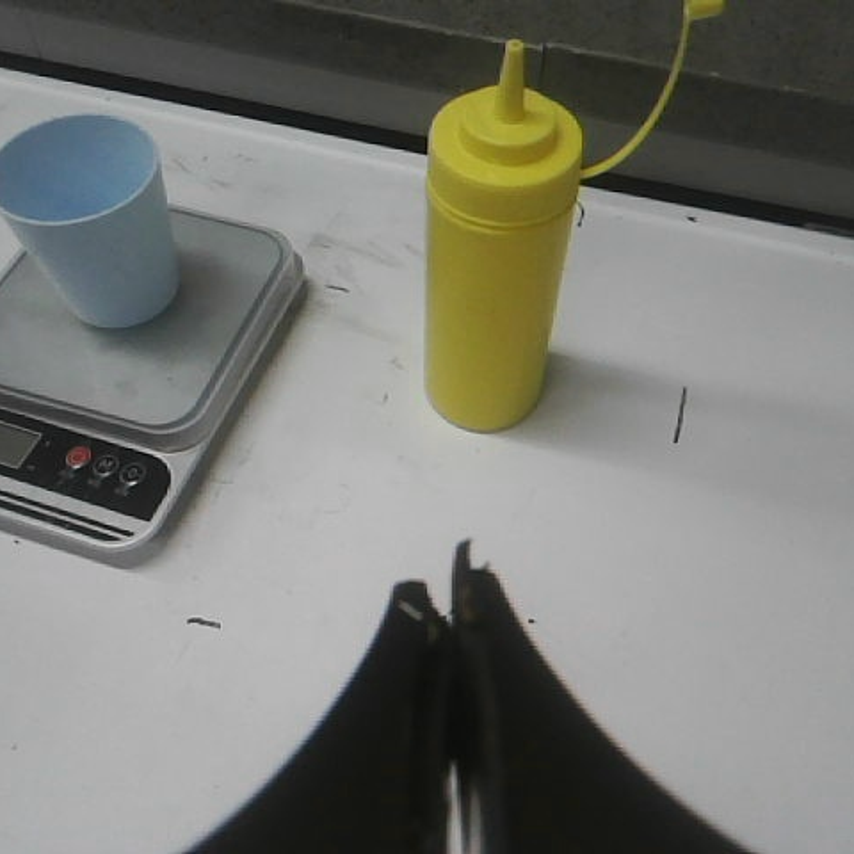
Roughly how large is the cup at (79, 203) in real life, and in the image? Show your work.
True size ~ 9.9 cm
Endpoints: (62, 117), (104, 327)
Size in pixels = sqrt((104 - 62)**2 + (327 - 117)**2) = 214 px
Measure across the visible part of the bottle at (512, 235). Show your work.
True size ~ 5.8 cm
Endpoints: (427, 231), (567, 239)
Size in pixels = sqrt((567 - 427)**2 + (239 - 231)**2) = 140 px
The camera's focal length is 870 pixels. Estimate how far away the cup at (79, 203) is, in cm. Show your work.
Depth = focal length * true size / size in pixels = 870 * 9.9 / 214 = 40.2 cm
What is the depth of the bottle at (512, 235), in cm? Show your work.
Depth = focal length * true size / size in pixels = 870 * 5.8 / 140 = 36.0 cm
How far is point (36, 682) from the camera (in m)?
0.38
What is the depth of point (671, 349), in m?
0.49
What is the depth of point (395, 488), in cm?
43.8
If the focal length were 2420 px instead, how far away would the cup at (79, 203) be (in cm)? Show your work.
Depth = focal length * true size / size in pixels = 2420 * 9.9 / 214 = 112.0 cm
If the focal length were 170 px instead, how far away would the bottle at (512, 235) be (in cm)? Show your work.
Depth = focal length * true size / size in pixels = 170 * 5.8 / 140 = 7.0 cm
